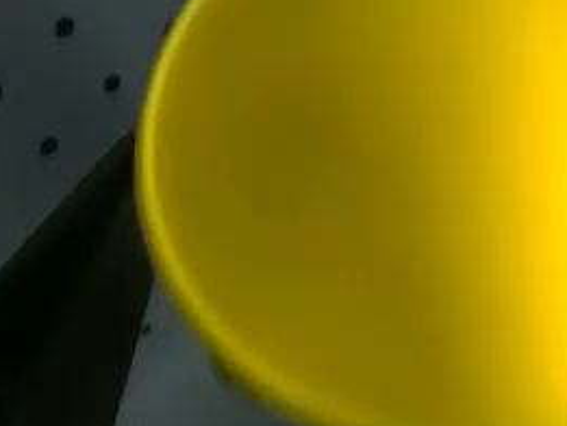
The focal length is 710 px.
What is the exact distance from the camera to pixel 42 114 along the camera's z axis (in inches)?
8.97

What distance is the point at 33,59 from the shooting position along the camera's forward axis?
217mm

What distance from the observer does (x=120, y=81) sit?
0.24 metres

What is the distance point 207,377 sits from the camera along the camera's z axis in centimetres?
29.5

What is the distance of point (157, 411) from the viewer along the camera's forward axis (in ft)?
0.97
